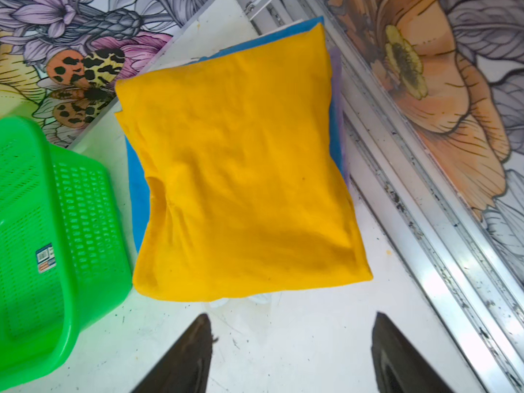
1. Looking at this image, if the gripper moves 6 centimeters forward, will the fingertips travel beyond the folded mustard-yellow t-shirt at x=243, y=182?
No.
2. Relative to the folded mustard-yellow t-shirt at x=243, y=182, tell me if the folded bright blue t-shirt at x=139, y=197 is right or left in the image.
left
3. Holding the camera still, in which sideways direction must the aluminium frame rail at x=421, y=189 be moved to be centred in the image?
left
